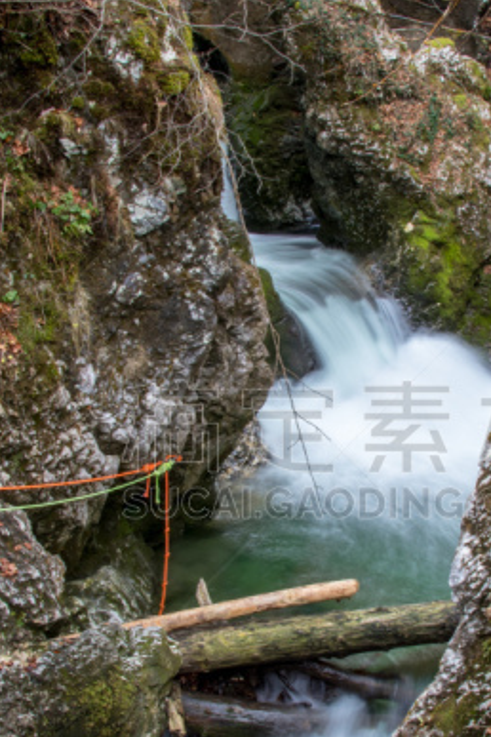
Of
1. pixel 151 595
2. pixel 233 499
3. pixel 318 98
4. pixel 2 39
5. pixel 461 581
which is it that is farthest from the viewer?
pixel 318 98

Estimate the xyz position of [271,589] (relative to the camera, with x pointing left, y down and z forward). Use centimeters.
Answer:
(-23, 201, 766)

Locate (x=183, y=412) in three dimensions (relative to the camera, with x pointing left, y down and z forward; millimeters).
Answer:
(480, 367, 6966)

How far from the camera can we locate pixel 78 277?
6.21 meters

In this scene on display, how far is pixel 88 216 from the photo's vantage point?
6.11m

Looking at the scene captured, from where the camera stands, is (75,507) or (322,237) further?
(322,237)

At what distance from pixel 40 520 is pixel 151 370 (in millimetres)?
1612

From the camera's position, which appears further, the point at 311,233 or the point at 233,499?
the point at 311,233

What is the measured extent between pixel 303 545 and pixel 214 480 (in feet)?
3.63

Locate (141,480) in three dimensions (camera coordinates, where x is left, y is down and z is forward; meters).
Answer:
(0.79, 0.88, 6.73)

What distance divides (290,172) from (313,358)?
11.4ft

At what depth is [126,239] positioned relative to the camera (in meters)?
6.50

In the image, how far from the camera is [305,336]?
10.6m

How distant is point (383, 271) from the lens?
11.4 meters

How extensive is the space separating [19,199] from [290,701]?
3.97 meters

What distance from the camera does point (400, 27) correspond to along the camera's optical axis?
13.1 m

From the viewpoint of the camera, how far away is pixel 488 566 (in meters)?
4.23

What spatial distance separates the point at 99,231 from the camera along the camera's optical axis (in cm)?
632

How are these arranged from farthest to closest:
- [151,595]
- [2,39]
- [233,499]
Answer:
[233,499] → [151,595] → [2,39]

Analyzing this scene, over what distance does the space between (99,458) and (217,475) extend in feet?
8.81

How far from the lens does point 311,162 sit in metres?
12.0

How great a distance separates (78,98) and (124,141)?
15.8 inches

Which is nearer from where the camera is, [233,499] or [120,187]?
[120,187]
